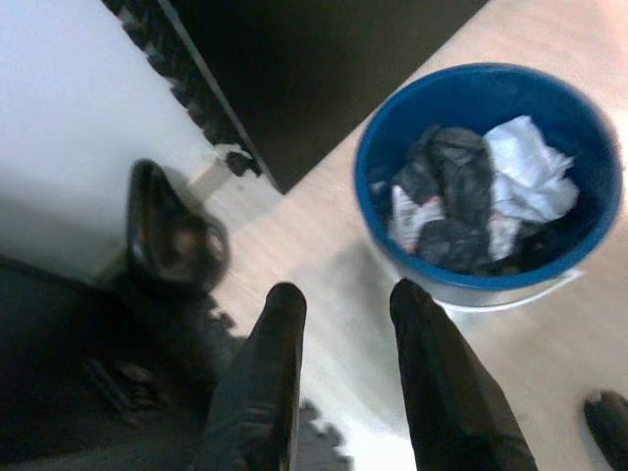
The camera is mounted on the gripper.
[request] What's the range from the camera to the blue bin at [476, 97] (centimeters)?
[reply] 55.4
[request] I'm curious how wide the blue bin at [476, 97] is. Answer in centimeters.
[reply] 30.1
